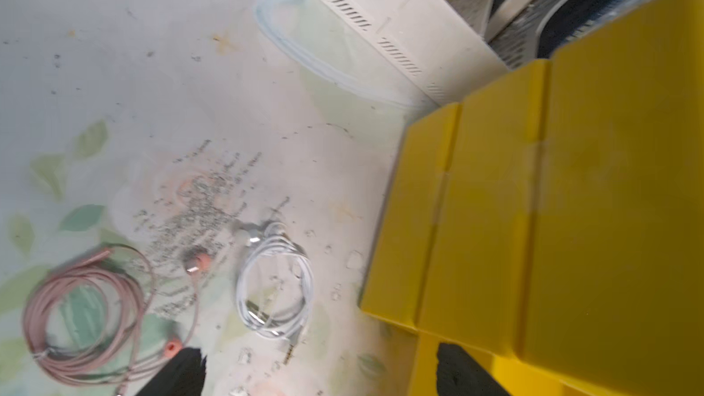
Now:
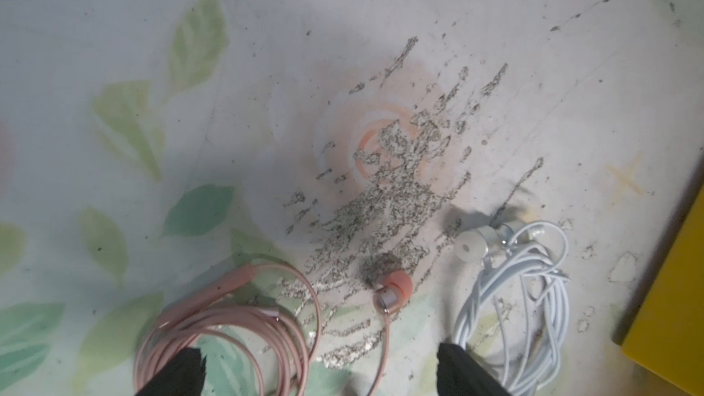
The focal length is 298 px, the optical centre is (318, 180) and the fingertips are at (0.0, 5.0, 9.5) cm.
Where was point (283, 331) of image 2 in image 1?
[128, 289]
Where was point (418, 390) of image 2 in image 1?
[224, 337]
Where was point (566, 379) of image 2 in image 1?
[332, 333]
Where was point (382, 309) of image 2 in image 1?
[192, 276]
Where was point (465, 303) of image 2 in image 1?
[241, 271]
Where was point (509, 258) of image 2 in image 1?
[262, 241]
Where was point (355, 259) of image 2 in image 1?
[177, 248]
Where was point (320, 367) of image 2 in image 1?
[153, 317]
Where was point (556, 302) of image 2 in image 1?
[305, 273]
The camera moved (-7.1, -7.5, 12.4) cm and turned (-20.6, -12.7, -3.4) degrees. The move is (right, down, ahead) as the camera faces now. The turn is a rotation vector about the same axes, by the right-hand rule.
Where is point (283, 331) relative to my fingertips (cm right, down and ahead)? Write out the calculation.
Same point in image 1: (128, 289)
Lens distortion: small
Without the rotation = (128, 289) rotated by (20.6, 12.7, 3.4) degrees = (216, 164)
Shift in y = 164 − 331 = -167 px
Pixels from centre = 164 − 180 = -16 px
Depth = (focal length × move down − pixels from centre × move ahead) ÷ shift = (298 × (-7.5) − (-16) × 12.4) ÷ (-167) = (-2235 − (-198.4)) ÷ (-167) = -2036.6 ÷ (-167) = 12.2 cm
Right of the camera ≈ -1.4 cm
Down from the camera ≈ 5.7 cm
From the fingertips = (right, down, depth) − fingertips = (-1.4, 5.7, 12.2) − (0.0, 5.0, 9.5) = (-1.4, 0.7, 2.7) cm
Between the fingers? no
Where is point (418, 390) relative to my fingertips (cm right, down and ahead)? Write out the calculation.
Same point in image 1: (224, 337)
Lens distortion: small
Without the rotation = (224, 337) rotated by (20.6, 12.7, 3.4) degrees = (295, 211)
Shift in y = 211 − 390 = -179 px
Pixels from centre = 211 − 180 = 31 px
Depth = (focal length × move down − pixels from centre × move ahead) ÷ shift = (298 × (-7.5) − 31 × 12.4) ÷ (-179) = (-2235 − 384.4) ÷ (-179) = -2619.4 ÷ (-179) = 14.6 cm
Right of the camera ≈ 4.9 cm
Down from the camera ≈ 9.6 cm
From the fingertips = (right, down, depth) − fingertips = (4.9, 9.6, 14.6) − (0.0, 5.0, 9.5) = (4.9, 4.6, 5.1) cm
Between the fingers? no
